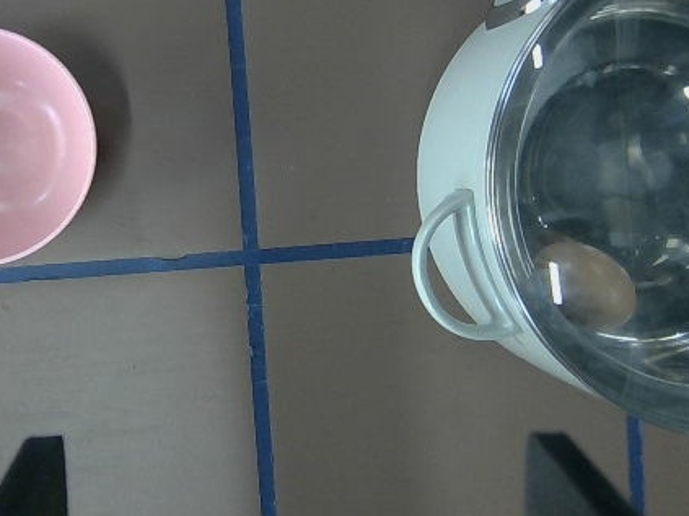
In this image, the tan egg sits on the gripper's right.
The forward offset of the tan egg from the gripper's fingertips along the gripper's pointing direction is 10 inches.
